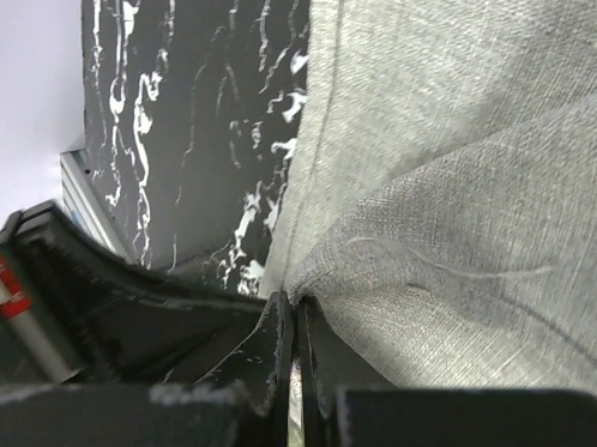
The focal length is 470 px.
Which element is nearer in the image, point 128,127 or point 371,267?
point 371,267

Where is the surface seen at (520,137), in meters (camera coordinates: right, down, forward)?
(0.054, -0.021, 0.114)

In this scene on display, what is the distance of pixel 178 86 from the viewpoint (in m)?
0.257

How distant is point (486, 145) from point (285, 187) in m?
0.104

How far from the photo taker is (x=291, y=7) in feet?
0.565

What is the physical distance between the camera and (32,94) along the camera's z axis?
1.432ft

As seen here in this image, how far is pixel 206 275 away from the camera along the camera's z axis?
0.299 meters

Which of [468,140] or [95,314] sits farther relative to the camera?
[95,314]

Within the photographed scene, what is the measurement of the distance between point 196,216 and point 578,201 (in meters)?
0.220

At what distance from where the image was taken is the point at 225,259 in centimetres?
27.2

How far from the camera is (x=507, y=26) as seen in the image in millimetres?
115

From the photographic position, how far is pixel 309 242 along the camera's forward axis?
0.199 metres

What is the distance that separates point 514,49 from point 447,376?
0.093m

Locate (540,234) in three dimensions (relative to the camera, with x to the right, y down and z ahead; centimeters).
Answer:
(5.9, 0.3, 11.3)

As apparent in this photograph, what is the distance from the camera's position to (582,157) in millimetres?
103

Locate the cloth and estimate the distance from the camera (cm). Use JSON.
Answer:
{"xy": [477, 185], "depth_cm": 12.0}

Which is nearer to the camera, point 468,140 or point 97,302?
point 468,140

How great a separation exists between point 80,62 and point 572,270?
0.390 m
